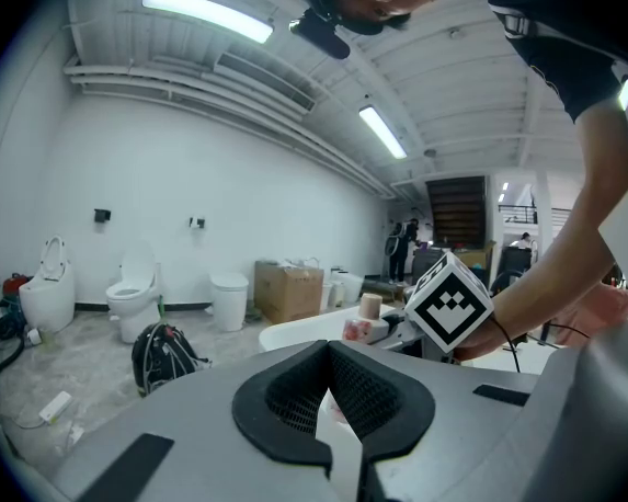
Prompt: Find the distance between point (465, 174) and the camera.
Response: ~2.557m.

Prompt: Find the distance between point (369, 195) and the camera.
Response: ~4.060m.

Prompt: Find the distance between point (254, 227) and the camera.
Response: ~2.228m.

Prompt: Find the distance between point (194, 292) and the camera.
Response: ~1.746m.

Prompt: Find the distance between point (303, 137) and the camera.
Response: ~2.250m.

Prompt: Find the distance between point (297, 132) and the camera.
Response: ~2.164m.

